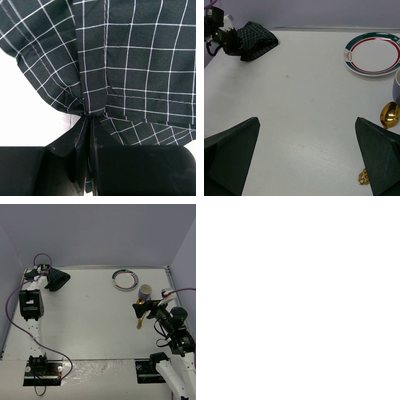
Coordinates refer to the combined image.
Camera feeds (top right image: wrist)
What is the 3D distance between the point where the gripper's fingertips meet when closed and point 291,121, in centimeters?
34.9

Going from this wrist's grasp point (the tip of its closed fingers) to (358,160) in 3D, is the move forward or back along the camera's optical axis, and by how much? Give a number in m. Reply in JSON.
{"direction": "forward", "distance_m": 0.231}

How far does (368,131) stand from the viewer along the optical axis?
0.114 meters

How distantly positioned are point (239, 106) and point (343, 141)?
38.5 centimetres

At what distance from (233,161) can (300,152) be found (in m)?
0.353

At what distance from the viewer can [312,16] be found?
698 millimetres

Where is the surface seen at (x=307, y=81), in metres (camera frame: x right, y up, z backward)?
(0.019, 0.057, -0.559)

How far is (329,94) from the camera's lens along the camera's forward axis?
0.505 meters

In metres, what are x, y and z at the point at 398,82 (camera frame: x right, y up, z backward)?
(0.236, 0.039, -0.385)

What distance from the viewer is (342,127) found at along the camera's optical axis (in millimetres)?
435

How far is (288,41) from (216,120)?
43.4 centimetres

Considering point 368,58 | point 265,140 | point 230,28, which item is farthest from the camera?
point 230,28

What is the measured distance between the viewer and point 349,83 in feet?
1.651

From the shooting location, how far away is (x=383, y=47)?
54.1 centimetres

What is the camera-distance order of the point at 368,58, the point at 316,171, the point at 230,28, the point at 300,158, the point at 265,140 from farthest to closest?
the point at 230,28 > the point at 368,58 > the point at 265,140 > the point at 300,158 > the point at 316,171

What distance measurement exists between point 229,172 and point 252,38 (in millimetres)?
762

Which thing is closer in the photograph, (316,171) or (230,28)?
(316,171)

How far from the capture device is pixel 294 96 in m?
0.541

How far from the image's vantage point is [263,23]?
0.852 metres

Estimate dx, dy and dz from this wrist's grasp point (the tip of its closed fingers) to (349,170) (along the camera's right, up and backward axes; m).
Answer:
(0.108, -0.151, -0.225)

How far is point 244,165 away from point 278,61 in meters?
0.582

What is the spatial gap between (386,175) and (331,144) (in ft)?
1.123

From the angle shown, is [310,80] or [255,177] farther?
[310,80]

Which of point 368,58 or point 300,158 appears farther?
point 368,58

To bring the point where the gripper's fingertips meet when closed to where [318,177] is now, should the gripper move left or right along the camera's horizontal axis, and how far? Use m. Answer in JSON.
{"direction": "right", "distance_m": 0.035}

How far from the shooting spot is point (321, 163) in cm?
40.2

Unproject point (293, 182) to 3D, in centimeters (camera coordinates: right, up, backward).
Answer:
(-2.1, -21.0, -39.8)
